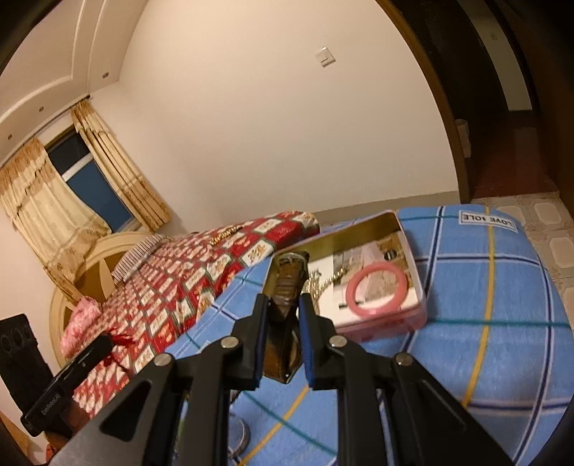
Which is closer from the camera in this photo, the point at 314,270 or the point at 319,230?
the point at 314,270

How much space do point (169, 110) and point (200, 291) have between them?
6.221 feet

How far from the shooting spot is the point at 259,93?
115.2 cm

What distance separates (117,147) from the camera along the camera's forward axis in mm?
1672

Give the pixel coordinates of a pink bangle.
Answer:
(375, 289)

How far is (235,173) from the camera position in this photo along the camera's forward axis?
5.753ft

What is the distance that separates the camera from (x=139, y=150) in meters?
1.896

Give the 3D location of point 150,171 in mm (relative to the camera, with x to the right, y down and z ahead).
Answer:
(-1424, -804, 2017)

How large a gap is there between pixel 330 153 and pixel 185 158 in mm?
1456

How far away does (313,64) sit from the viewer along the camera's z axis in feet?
2.889

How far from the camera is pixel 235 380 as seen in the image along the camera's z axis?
0.062 metres

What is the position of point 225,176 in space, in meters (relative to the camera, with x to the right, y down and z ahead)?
(-0.484, -0.600, 1.840)

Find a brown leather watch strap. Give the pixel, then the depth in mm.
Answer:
[287,287], 116 mm

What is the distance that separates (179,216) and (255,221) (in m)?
1.836

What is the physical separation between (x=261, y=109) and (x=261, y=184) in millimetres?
617

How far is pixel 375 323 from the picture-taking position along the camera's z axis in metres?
0.178

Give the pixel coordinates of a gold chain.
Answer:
(320,287)

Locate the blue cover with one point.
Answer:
[484, 305]

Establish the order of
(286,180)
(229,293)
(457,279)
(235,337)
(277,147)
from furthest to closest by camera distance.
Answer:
(286,180)
(277,147)
(229,293)
(457,279)
(235,337)

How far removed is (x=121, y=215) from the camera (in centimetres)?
183.5

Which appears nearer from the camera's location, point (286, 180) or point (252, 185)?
point (286, 180)
